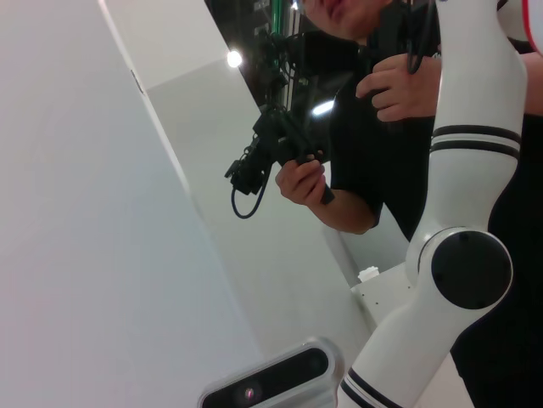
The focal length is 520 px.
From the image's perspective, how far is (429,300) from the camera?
0.362 m

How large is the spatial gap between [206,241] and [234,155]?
1.341 metres

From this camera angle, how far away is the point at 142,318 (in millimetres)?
720

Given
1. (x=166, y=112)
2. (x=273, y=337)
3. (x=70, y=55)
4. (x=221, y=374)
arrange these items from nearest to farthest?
(x=221, y=374) → (x=70, y=55) → (x=273, y=337) → (x=166, y=112)

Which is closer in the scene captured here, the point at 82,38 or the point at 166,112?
the point at 82,38

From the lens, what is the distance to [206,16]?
2266mm

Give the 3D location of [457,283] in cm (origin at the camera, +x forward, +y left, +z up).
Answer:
(35.3, -13.0, -5.2)

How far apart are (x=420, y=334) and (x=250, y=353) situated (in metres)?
0.390

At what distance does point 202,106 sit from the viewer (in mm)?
2146

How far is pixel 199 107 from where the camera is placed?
84.39 inches

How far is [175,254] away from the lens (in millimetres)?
751

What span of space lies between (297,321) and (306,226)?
36.6cm

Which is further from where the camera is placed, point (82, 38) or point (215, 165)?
point (215, 165)

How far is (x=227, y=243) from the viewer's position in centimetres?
193.4

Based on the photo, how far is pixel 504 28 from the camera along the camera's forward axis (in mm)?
413

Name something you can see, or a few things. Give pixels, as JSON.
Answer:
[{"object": "person", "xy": [373, 110]}]

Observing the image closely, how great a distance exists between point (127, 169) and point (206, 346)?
289 millimetres

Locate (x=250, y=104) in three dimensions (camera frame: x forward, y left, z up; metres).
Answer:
(2.164, 0.065, 0.426)
